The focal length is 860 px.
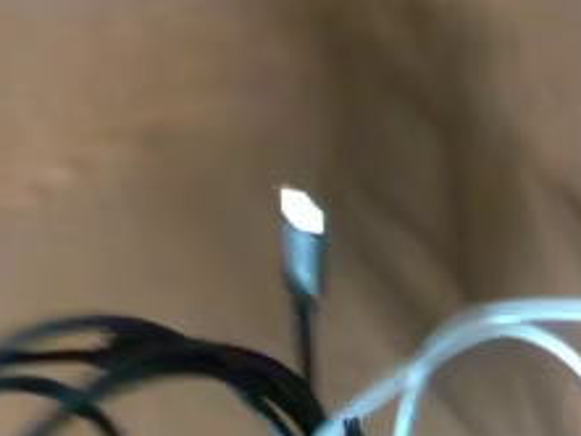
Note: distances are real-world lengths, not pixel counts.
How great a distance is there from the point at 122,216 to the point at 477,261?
8.67 inches

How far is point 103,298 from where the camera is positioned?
0.467m

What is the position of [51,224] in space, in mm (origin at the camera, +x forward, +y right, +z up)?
(504, -140, -4)

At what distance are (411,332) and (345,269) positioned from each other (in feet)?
0.121

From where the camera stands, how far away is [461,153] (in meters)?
0.278

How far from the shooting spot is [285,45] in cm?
33.5

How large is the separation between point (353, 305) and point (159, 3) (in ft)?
0.572

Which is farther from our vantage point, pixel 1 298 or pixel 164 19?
pixel 1 298

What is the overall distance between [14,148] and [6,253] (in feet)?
0.241

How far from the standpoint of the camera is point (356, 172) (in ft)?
1.031

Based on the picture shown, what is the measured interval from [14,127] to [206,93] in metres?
0.200

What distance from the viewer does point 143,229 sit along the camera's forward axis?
1.407 feet

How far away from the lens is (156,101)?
1.333ft

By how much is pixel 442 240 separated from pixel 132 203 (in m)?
0.196

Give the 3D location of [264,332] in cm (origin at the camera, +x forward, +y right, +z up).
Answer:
(36.5, -1.1, -4.9)

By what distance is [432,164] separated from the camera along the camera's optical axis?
0.942 ft

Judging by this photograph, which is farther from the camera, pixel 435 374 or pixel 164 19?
pixel 164 19

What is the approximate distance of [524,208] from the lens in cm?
26.2

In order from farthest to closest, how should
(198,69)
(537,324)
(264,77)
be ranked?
(198,69) > (264,77) > (537,324)

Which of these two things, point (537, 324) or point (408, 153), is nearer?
point (537, 324)

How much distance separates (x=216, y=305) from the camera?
38.8cm

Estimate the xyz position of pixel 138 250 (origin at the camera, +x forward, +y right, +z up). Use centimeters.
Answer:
(43.3, -7.7, -1.7)

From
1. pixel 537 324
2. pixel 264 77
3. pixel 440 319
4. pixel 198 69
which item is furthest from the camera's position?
pixel 198 69
